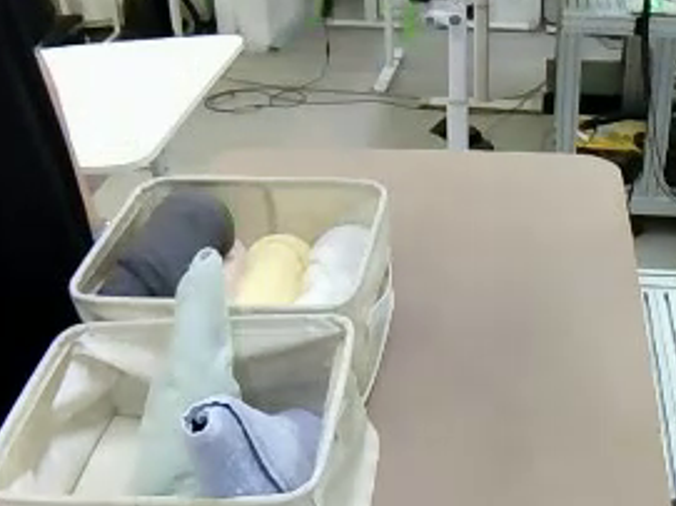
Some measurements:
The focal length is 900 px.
As for the point at (557, 238) and the point at (260, 133), the farther away is the point at (260, 133).
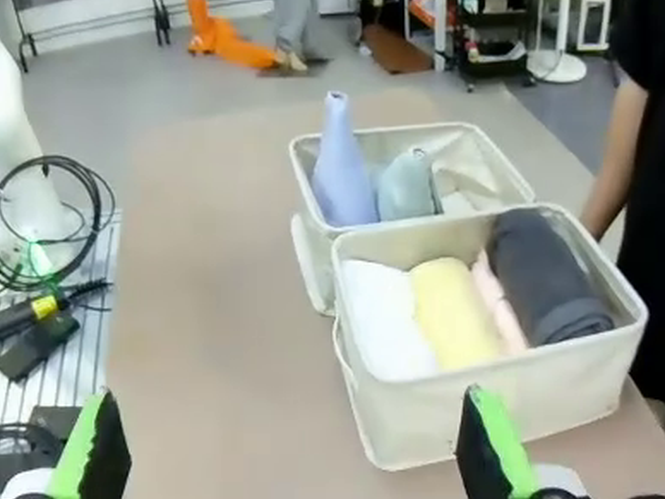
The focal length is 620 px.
As for the point at (545, 162) and the point at (167, 86), the farther away is the point at (167, 86).
